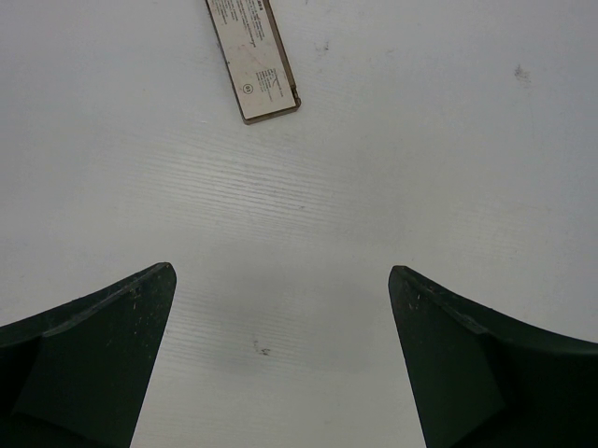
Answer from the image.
What is the Euclidean distance between the spot at (196, 47) and the spot at (467, 41) (inches)?
Answer: 9.8 inches
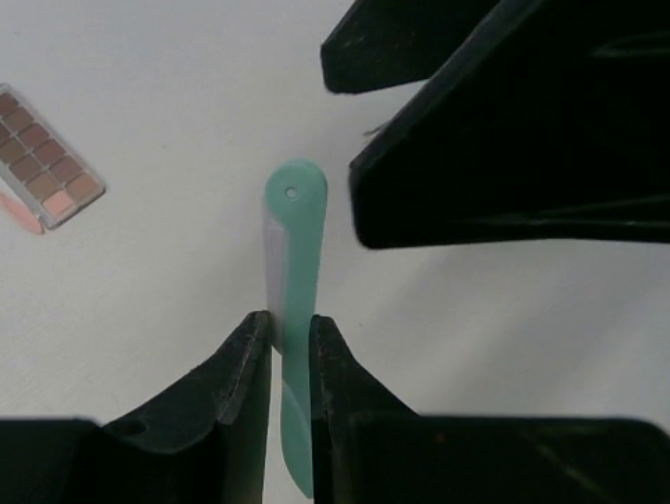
What is the Euclidean distance between the teal stick at (294, 221) and the palette at (27, 157) (inches)?
Answer: 14.1 inches
